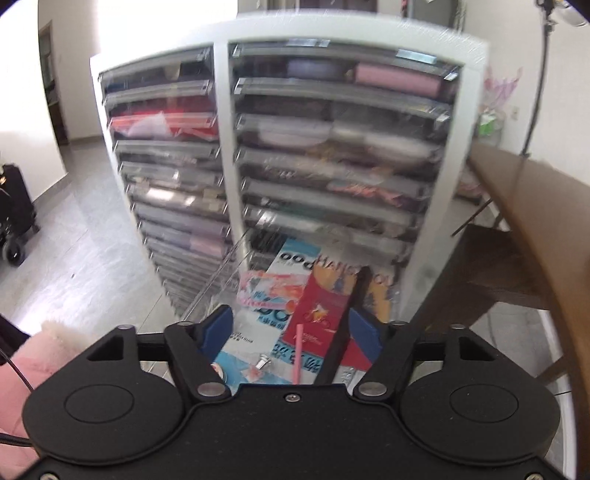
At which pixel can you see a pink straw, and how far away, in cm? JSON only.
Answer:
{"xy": [297, 350], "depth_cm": 28.1}

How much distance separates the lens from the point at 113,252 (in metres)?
1.209

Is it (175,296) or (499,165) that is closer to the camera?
(499,165)

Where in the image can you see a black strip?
[346, 313]

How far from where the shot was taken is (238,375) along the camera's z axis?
10.63 inches

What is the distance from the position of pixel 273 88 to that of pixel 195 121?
0.123 m

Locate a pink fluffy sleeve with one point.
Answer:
(21, 369)

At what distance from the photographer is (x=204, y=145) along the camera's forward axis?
1.099 feet

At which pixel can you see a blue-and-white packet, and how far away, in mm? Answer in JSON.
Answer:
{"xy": [291, 259], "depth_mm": 395}

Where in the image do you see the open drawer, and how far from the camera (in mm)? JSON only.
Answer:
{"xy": [236, 273], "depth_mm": 372}

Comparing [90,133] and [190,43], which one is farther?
[90,133]

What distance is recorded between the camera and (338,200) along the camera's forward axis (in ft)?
1.049

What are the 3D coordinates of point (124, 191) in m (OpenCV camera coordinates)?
(-0.312, -0.095, 0.443)

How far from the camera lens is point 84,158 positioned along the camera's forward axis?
2.277 metres

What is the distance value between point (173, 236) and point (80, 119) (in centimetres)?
372.2

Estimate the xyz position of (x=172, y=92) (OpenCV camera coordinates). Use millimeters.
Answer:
(-152, -192, 290)

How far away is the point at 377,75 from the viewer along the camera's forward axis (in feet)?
0.721

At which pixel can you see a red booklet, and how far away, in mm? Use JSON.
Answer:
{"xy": [325, 306], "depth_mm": 331}

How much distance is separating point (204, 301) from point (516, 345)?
117.6 cm

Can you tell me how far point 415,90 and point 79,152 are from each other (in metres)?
3.668

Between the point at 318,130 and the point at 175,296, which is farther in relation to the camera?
the point at 175,296

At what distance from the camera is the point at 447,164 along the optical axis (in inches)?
9.31

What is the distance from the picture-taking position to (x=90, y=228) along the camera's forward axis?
135.7 cm
